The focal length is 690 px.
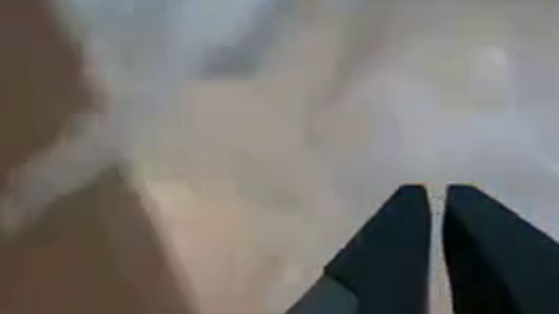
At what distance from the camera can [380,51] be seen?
485 mm

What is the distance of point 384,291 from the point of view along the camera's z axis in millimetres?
70

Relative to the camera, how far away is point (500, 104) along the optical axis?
0.466m

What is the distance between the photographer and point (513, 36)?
0.480 m

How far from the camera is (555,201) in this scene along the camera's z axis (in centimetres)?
42.8

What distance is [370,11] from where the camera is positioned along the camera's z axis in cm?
49.2

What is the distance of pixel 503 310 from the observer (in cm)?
7.4

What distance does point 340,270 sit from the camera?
0.075 metres

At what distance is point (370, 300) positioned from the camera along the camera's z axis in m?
0.068

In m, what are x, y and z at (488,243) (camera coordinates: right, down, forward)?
(0.025, 0.011, 0.082)
